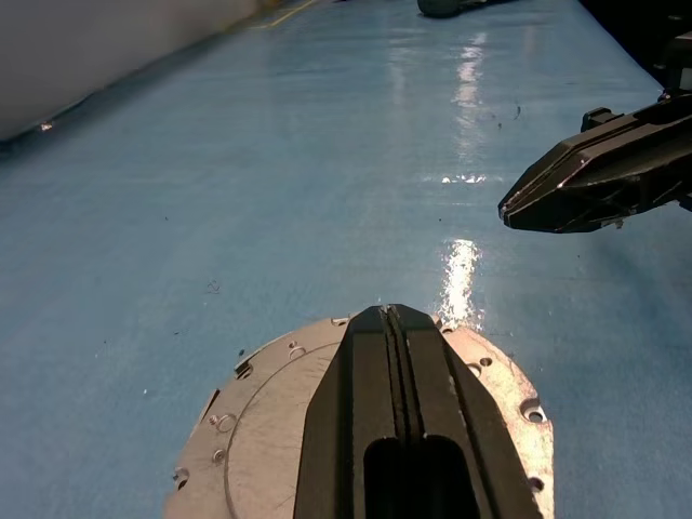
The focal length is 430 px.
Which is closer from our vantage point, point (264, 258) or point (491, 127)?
point (264, 258)

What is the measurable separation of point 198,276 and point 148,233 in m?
0.066

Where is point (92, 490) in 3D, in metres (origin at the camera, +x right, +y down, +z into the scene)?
(-0.096, 0.086, 0.160)

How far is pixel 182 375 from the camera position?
0.642 feet

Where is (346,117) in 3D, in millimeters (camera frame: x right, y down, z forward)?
(0, -128, 373)

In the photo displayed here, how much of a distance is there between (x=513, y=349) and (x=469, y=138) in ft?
0.614

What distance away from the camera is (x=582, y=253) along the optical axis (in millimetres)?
226

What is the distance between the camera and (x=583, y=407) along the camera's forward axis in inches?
6.52

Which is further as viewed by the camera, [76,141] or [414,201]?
[76,141]

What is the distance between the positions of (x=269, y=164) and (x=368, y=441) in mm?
292

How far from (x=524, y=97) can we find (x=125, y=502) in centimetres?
38.7

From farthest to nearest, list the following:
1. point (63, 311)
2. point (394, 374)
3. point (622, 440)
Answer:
1. point (63, 311)
2. point (622, 440)
3. point (394, 374)

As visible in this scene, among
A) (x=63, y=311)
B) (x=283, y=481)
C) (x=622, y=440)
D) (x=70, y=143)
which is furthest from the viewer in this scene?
(x=70, y=143)

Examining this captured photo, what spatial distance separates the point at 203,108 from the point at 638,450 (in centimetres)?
44.2

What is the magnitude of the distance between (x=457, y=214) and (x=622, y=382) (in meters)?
0.123

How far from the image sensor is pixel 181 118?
1.391 ft

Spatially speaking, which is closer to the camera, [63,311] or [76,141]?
[63,311]

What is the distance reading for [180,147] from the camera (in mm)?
372

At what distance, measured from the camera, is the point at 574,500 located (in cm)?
14.3

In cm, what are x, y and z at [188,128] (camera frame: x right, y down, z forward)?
(-14.9, -12.8, 40.2)

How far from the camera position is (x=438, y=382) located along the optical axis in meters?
0.070

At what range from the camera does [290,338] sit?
0.414ft

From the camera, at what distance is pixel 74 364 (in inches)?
8.12
